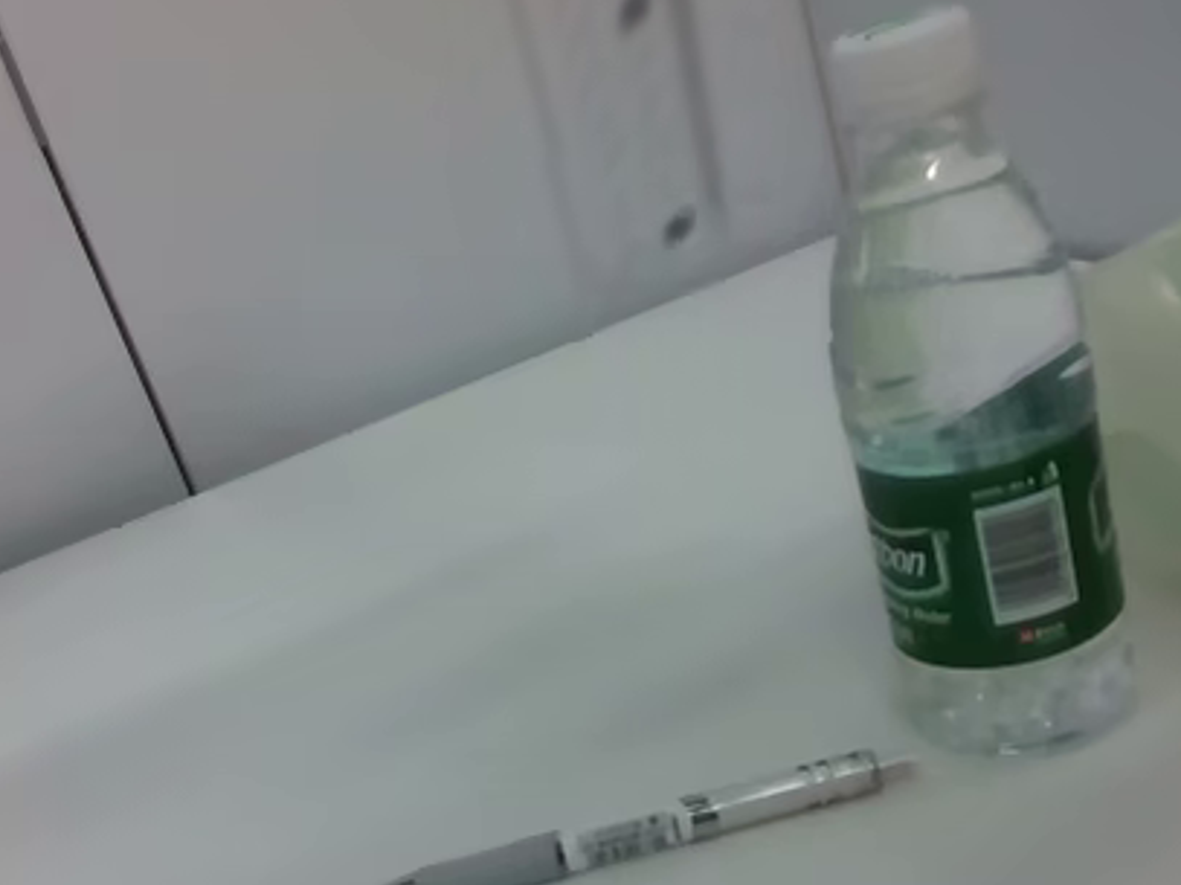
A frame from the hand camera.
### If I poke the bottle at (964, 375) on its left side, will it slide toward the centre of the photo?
no

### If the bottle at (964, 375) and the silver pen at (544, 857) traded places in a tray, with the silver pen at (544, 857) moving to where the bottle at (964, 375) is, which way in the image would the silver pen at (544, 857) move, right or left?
right

